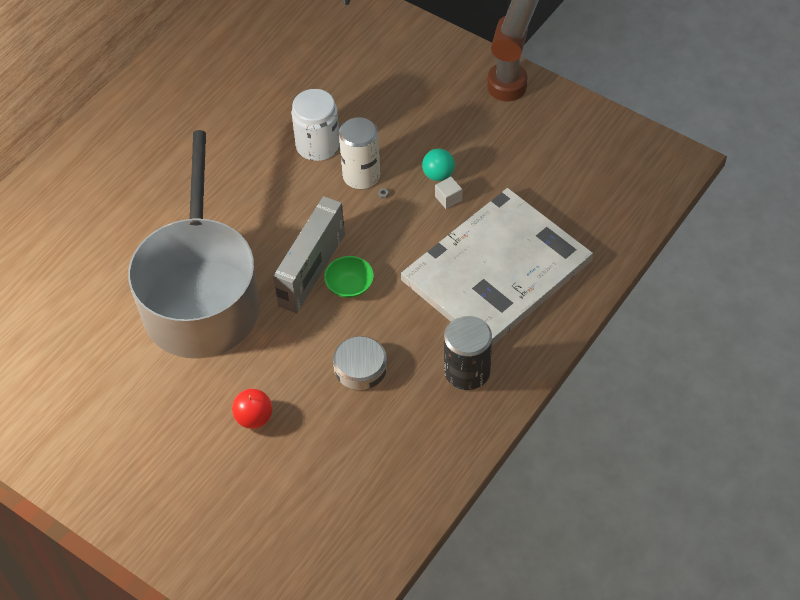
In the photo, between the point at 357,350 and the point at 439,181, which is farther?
the point at 439,181

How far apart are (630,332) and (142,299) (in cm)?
143.3

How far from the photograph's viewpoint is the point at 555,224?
2.452 m

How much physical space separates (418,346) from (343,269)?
0.636 ft

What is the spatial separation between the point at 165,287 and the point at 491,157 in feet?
2.026

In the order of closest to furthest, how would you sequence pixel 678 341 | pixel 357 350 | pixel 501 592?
pixel 357 350 < pixel 501 592 < pixel 678 341

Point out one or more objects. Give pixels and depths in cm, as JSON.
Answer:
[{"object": "ball", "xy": [438, 164], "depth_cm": 249.4}, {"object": "box", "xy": [309, 254], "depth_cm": 234.5}]

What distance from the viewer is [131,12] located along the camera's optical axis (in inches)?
104.17

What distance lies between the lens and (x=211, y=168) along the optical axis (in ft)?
8.424

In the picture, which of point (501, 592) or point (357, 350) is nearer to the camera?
point (357, 350)

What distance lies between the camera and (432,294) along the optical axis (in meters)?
2.376

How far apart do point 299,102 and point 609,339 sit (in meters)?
1.222

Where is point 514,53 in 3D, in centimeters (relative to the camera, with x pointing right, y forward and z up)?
(20.0, 253.7, 43.2)

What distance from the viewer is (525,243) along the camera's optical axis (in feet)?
7.973

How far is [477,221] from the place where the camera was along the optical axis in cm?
245.9

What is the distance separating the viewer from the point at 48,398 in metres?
2.309

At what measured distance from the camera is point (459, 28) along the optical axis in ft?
9.009

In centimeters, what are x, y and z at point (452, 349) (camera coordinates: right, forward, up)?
(8.0, 221.5, -7.6)
